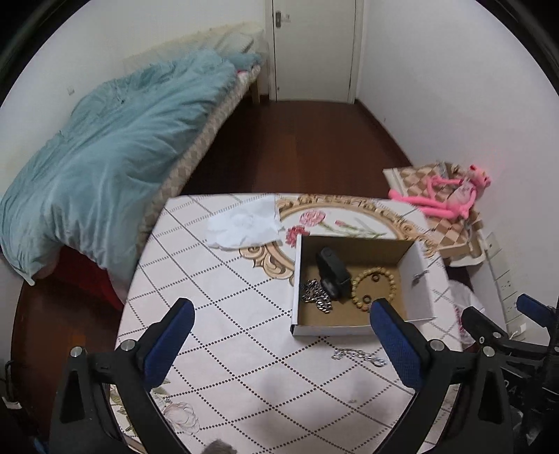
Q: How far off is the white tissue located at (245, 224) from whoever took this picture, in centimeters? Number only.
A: 36.7
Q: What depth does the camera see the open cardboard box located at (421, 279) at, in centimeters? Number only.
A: 24.1
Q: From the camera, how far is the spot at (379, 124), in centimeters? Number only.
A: 147.7
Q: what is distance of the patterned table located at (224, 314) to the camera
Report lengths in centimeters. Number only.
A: 28.2
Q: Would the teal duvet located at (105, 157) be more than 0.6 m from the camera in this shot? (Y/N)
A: N.
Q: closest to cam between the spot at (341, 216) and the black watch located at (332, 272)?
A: black watch located at (332, 272)
